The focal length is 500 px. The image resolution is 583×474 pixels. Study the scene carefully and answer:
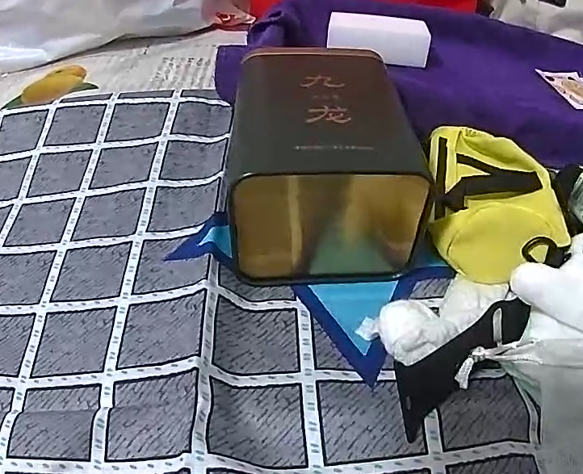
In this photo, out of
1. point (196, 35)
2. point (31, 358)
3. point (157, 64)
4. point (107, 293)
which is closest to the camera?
point (31, 358)

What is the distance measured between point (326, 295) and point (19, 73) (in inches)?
15.59

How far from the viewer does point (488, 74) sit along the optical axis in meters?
0.399

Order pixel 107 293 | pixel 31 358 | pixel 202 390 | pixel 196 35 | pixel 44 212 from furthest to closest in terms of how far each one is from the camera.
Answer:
pixel 196 35
pixel 44 212
pixel 107 293
pixel 31 358
pixel 202 390

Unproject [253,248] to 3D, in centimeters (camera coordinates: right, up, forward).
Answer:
(-1.6, -0.4, 20.8)

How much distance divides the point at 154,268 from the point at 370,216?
0.100 m

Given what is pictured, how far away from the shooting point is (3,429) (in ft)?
0.535

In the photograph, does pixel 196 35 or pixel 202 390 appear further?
pixel 196 35

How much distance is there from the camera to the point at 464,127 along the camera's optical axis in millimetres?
281

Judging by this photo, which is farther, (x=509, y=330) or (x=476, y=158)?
(x=476, y=158)

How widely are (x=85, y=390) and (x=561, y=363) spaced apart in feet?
0.607

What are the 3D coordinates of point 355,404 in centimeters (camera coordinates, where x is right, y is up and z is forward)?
(2.3, -6.1, 17.3)

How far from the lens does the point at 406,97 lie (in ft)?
0.927

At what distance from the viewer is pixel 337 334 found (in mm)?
201

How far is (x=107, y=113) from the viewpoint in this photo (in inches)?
12.02

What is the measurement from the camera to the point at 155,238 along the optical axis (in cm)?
23.8

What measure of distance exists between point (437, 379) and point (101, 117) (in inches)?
10.24

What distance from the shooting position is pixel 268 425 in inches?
6.64

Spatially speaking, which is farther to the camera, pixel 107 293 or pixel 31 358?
pixel 107 293

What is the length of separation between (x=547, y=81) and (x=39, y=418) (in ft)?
1.498

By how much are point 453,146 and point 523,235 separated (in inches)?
3.32

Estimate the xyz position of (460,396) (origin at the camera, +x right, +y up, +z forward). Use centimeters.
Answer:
(6.3, -5.9, 17.2)

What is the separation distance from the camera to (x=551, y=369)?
0.531 ft
